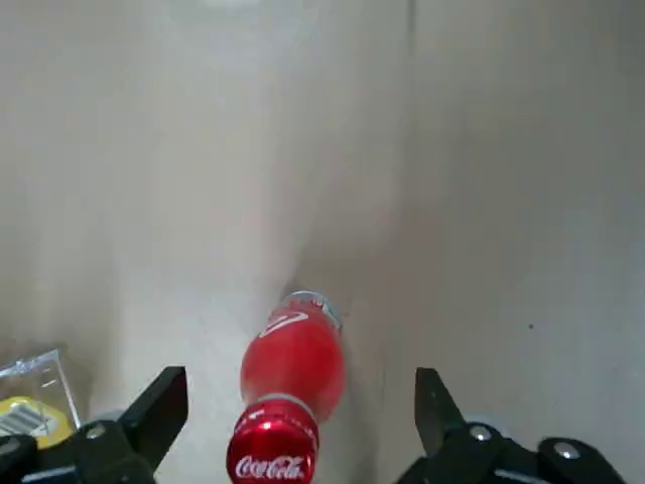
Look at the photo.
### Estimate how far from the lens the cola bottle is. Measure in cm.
15.4 cm

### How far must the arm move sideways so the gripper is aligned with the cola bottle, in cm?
left: 0.4 cm

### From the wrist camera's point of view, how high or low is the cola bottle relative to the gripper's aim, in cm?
up: 0.2 cm

